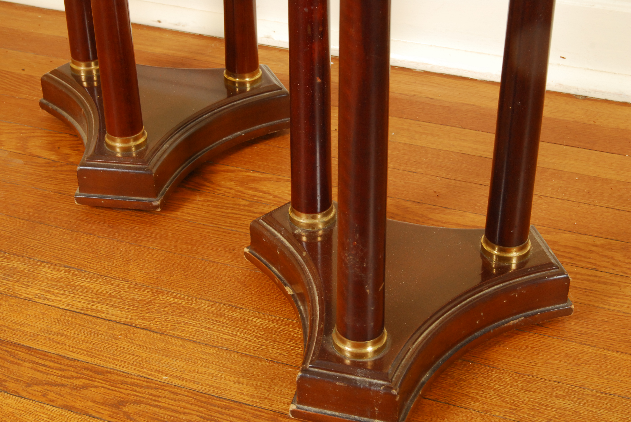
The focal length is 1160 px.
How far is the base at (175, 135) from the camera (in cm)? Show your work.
Opposite edges: (39, 104), (288, 105)
Real size ≈ 28.6 cm
Apparent size = √((288 - 39)² + (105 - 104)²) = 249 px
Distance = focal length · real size / apparent size = 1160 · 28.6 / 249 = 133.2 cm
